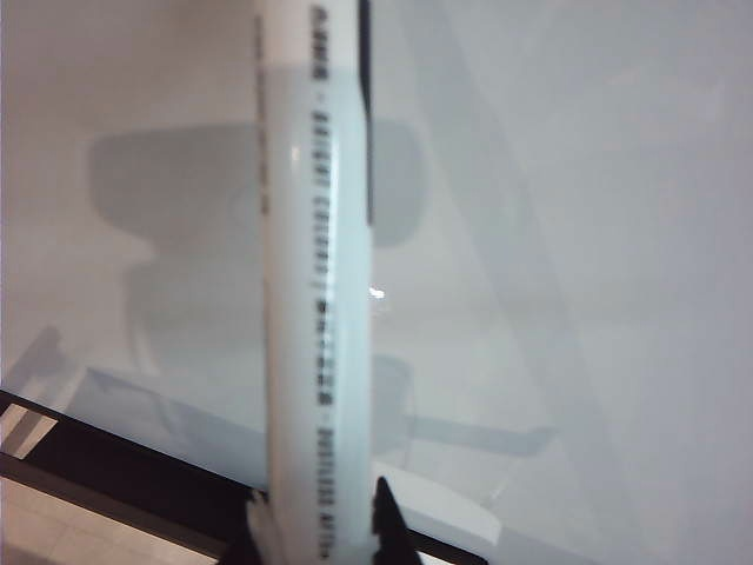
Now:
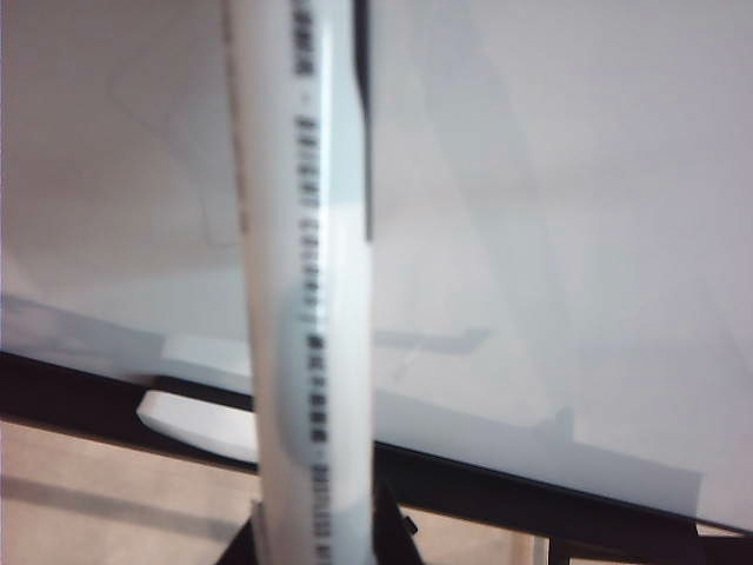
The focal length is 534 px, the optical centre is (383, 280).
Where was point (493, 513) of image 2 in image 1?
out of view
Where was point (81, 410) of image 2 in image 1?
[218, 510]
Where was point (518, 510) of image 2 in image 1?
out of view
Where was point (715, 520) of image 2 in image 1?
out of view
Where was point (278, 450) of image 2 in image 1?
moved
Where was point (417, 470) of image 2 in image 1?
out of view
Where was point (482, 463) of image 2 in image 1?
out of view
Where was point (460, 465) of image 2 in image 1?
out of view
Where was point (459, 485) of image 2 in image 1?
out of view
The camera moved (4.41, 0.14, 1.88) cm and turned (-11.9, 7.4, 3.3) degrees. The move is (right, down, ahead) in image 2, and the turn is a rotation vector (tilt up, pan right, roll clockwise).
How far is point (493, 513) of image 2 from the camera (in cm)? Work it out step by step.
Match in image 1: out of view, so can't triangulate
Estimated depth ≈ 39.1 cm
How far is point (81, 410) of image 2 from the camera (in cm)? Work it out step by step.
Match in image 1: (218, 510)
Lens distortion: small
Without the rotation = (218, 510) rotated by (11.9, -7.4, -3.3) degrees = (163, 406)
Disparity in x = 163 - 81 = 82 px
Pixels from centre = 163 - 383 = -220 px
Depth = (focal length * move right - pixels from centre * move ahead) / disparity = (534 * 4.41 - (-220) * 1.88) / 82 = (2354.94 - (-413.6)) / 82 = 2768.54 / 82 = 33.8 cm
